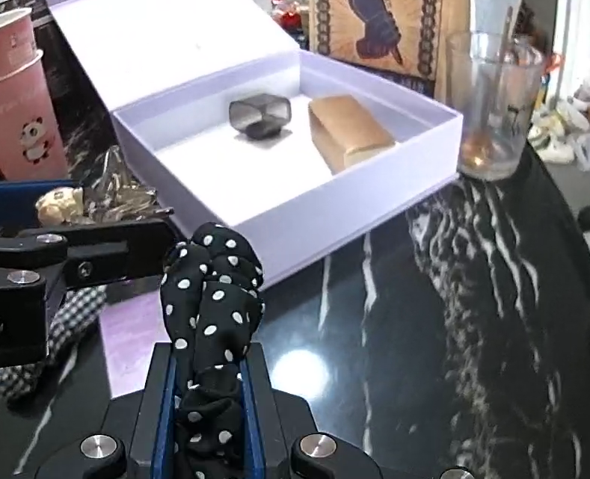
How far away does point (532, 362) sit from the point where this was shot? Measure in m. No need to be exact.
approximately 0.25 meters
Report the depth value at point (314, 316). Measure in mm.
approximately 284 millimeters
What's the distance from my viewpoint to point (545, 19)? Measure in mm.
approximately 1804 millimeters
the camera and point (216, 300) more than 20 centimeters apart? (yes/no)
no
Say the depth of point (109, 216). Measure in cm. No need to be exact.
approximately 16 centimeters
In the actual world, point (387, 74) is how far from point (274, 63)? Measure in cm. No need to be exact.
approximately 12 centimeters
